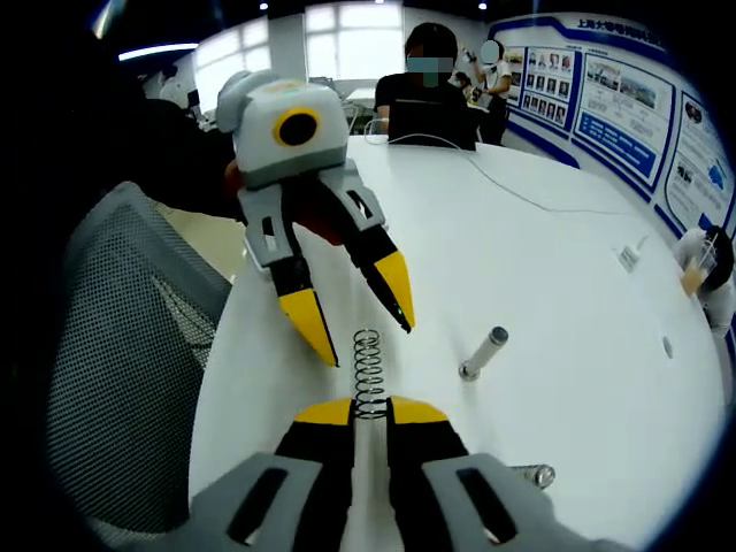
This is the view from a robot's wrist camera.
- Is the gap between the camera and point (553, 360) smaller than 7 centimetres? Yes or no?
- No.
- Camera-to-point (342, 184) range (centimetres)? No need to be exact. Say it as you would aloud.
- Sixteen centimetres.
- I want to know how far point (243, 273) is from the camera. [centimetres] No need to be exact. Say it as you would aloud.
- Twenty-four centimetres.
